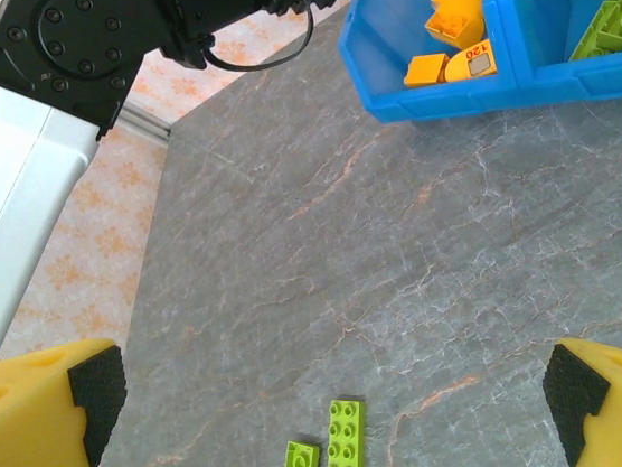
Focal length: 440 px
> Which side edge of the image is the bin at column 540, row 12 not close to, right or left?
left
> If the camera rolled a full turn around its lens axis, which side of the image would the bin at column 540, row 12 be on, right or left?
right
